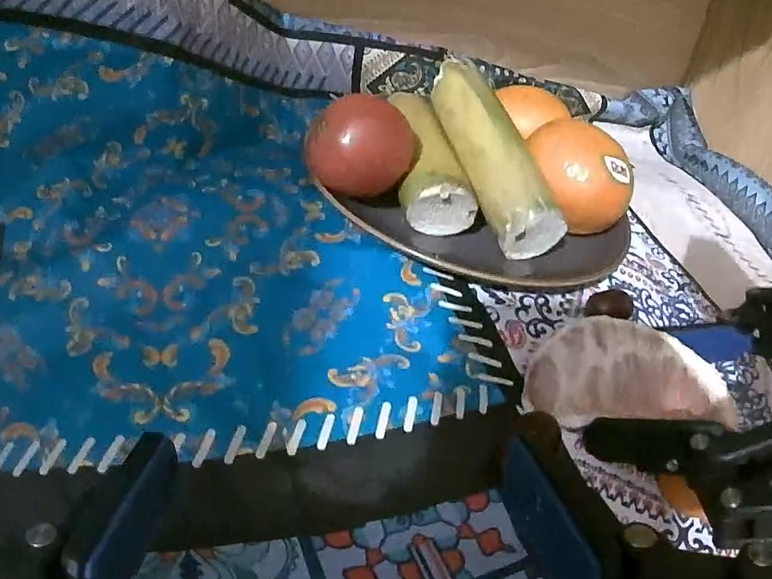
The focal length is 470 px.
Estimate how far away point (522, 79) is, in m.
0.34
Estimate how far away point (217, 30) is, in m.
0.23
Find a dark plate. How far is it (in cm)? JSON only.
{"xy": [602, 258], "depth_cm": 21.7}
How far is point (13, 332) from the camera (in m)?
0.16
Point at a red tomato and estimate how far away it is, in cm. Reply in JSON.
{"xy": [360, 144], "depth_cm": 19.5}
